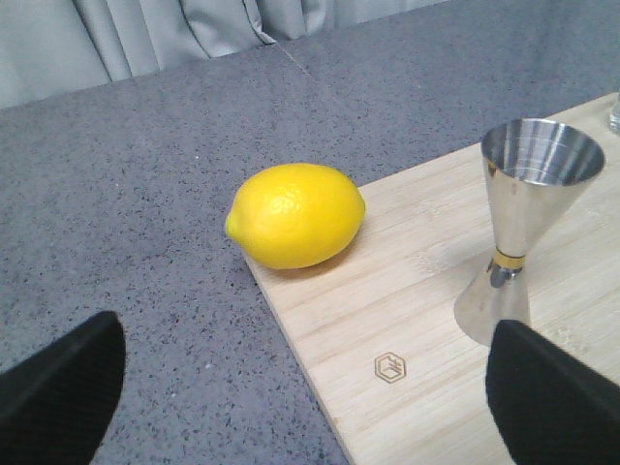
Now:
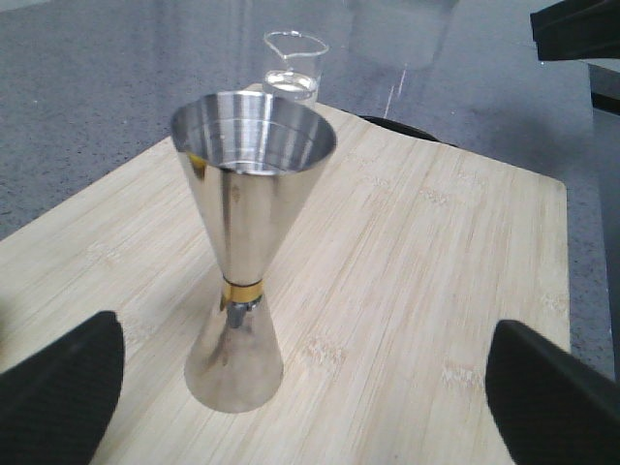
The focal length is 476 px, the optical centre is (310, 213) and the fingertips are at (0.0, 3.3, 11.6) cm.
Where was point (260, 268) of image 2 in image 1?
[523, 247]
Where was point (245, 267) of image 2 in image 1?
[512, 243]
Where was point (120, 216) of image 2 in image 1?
[450, 185]
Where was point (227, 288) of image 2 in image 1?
[496, 254]
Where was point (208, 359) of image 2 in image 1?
[472, 302]
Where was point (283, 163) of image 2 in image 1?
[561, 174]
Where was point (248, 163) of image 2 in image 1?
[534, 170]
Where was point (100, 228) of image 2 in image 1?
[433, 190]
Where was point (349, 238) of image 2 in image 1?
out of view
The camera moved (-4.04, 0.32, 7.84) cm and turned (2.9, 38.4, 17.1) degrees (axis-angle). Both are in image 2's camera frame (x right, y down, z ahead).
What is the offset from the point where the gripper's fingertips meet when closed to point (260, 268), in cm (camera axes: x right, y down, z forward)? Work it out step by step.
Match in image 1: (523, 247)
Lens distortion: small
Corrected for the turn = (523, 247) rotated by (-2.9, -38.4, -17.1) degrees = (198, 256)
Parallax in x = 198 − 260 = -62 px
Pixels from centre = 198 − 310 = -112 px
Depth = (focal length × move right − pixels from centre × move ahead) ÷ parallax = (476 × (-4.04) − (-112) × 7.84) ÷ (-62) = (-1923.04 − (-878.08)) ÷ (-62) = -1044.96 ÷ (-62) = 16.9 cm
Right of the camera = (x − centre x) × depth ÷ focal length = (260 − 310) × 16.9 ÷ 476 = -1.8 cm
Down from the camera = (y − centre y) × depth ÷ focal length = (268 − 213) × 16.9 ÷ 476 = 2.0 cm
Offset = (right, down, depth) − fingertips = (-1.8, 2.0, 16.9) − (0.0, 3.3, 11.6) = (-1.8, -1.3, 5.3) cm
Would closing now pinch that exact spot? no
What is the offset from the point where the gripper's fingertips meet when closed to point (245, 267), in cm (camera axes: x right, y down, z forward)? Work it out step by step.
Match in image 1: (512, 243)
Lens distortion: small
Corrected for the turn = (512, 243) rotated by (-2.9, -38.4, -17.1) degrees = (187, 255)
Parallax in x = 187 − 245 = -58 px
Pixels from centre = 187 − 310 = -123 px
Depth = (focal length × move right − pixels from centre × move ahead) ÷ parallax = (476 × (-4.04) − (-123) × 7.84) ÷ (-58) = (-1923.04 − (-964.32)) ÷ (-58) = -958.72 ÷ (-58) = 16.5 cm
Right of the camera = (x − centre x) × depth ÷ focal length = (245 − 310) × 16.5 ÷ 476 = -2.3 cm
Down from the camera = (y − centre y) × depth ÷ focal length = (267 − 213) × 16.5 ÷ 476 = 1.9 cm
Offset = (right, down, depth) − fingertips = (-2.3, 1.9, 16.5) − (0.0, 3.3, 11.6) = (-2.3, -1.4, 4.9) cm
Would closing now pinch that exact spot? no
